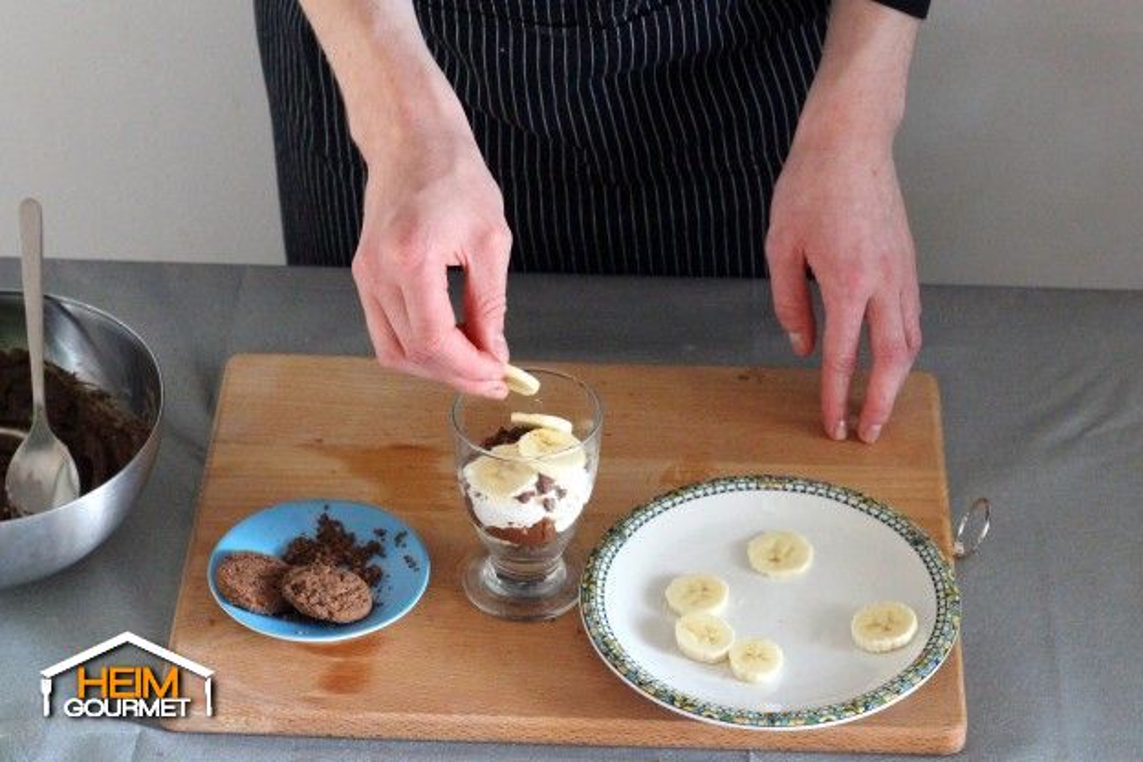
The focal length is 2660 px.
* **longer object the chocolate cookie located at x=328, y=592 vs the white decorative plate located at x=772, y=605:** The white decorative plate.
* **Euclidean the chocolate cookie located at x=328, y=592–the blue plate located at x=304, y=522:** 0.3 feet.
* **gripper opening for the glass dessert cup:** 0.2 feet.
